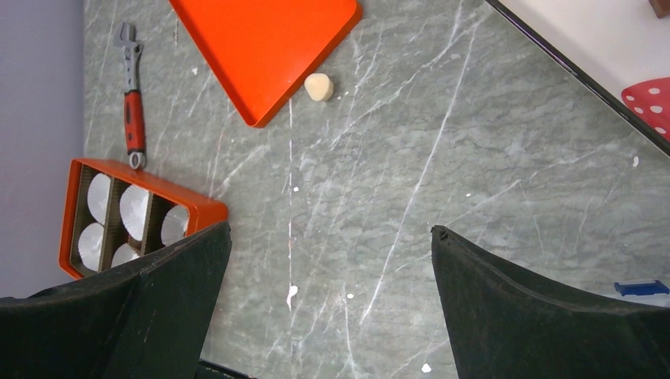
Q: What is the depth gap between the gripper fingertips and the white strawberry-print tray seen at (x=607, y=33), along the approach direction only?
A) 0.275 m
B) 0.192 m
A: B
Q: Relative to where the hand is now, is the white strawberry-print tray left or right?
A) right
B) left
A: A
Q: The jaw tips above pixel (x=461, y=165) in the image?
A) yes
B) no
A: B
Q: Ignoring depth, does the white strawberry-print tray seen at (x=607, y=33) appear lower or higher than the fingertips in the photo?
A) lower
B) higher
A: B
